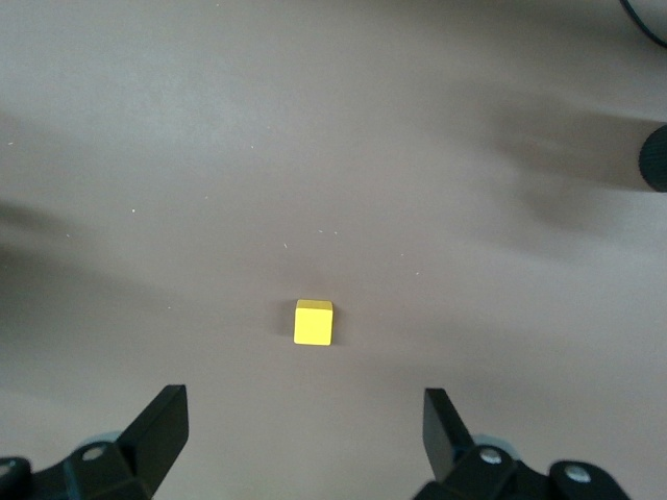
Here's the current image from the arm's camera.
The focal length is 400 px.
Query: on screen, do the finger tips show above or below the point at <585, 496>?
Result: The finger tips appear above the point at <585, 496> in the shot.
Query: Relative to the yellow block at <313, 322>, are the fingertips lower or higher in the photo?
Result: The fingertips are lower in the photo.
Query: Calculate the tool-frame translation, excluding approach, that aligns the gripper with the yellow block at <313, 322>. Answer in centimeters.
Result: You'd move 1.6 cm left and 7.8 cm down.
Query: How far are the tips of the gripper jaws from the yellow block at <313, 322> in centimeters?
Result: About 37.9 cm straight-line.
